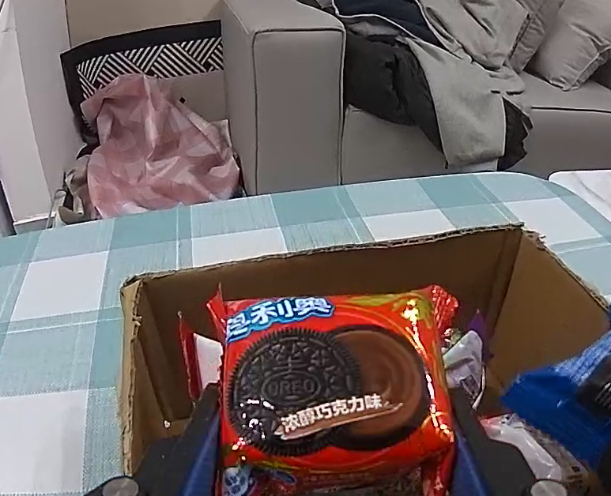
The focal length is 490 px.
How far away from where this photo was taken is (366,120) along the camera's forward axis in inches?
39.99

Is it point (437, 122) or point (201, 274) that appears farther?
point (437, 122)

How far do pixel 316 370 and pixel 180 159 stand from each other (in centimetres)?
135.0

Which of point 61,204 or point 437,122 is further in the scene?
point 61,204

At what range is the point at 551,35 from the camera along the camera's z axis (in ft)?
4.397

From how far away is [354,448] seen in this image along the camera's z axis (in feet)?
0.324

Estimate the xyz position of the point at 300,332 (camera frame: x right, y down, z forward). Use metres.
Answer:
(-0.001, 0.021, 0.120)

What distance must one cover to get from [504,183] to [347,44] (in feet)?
2.017

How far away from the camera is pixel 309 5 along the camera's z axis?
117.4cm

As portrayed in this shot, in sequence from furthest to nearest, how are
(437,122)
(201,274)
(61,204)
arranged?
(61,204)
(437,122)
(201,274)

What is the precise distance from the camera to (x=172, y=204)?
4.098 ft

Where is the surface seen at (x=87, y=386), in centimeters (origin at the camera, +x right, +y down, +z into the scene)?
(-14.3, 8.8, 28.4)

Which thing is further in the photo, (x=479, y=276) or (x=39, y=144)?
(x=39, y=144)

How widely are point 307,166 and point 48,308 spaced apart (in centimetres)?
77.8

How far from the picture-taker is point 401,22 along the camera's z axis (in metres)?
1.146

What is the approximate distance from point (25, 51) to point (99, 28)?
55.2 cm

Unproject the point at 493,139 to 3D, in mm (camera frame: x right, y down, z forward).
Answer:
(418, -249, 1016)

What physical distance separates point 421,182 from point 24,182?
3.545 ft

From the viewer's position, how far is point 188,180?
1.285m

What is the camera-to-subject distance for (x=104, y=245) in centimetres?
41.4

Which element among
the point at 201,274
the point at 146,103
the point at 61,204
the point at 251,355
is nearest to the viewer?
the point at 251,355

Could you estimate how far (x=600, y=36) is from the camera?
129.8 centimetres

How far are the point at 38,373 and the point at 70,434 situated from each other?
63 mm
